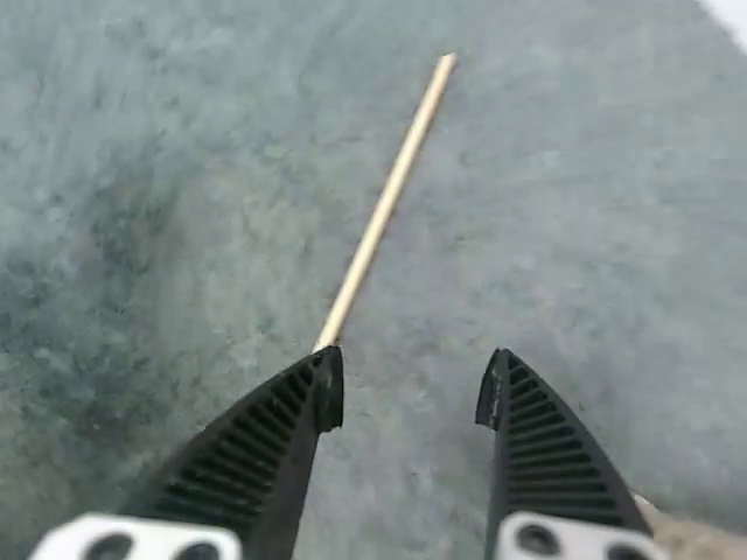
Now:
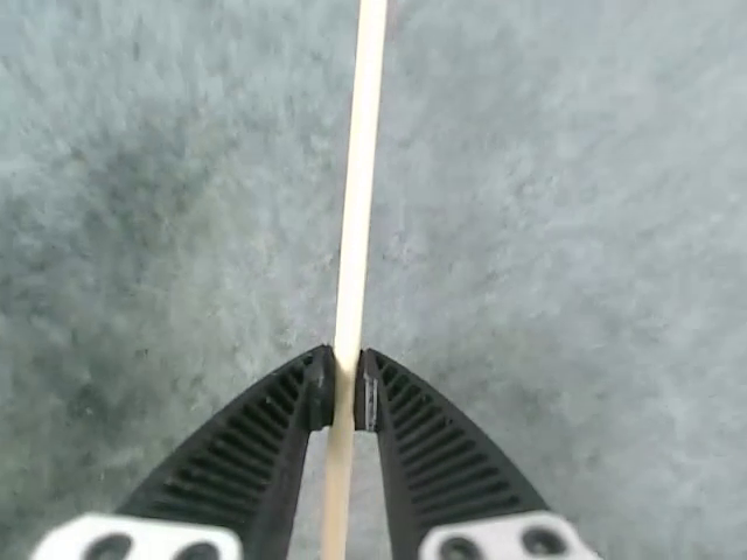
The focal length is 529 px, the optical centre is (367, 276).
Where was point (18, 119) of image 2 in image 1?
out of view
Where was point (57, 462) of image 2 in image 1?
[73, 481]
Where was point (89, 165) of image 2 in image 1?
[67, 205]
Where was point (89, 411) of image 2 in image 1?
[96, 426]
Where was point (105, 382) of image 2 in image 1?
[108, 398]
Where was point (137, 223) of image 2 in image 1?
[117, 249]
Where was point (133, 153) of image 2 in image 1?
[106, 189]
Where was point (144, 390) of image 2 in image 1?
[145, 400]
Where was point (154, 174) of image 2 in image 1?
[127, 204]
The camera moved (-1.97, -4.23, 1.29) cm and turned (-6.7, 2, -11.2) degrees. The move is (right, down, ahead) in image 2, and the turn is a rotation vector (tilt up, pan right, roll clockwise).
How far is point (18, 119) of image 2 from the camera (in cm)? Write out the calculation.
In image 1: out of view, so can't triangulate
Depth by eye: about 21.8 cm
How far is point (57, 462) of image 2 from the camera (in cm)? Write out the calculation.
In image 1: (73, 481)
Lens distortion: small
With the camera's turn undone = (73, 481) rotated by (6.7, -2, 11.2) degrees = (30, 355)
Disparity in y = 355 - 462 = -107 px
Pixels from centre = 355 - 276 = 79 px
Depth = (focal length * move down - pixels from centre * move ahead) / disparity = (529 * (-4.23) - 79 * 1.29) / (-107) = (-2237.67 - 101.91) / (-107) = -2339.58 / (-107) = 21.9 cm
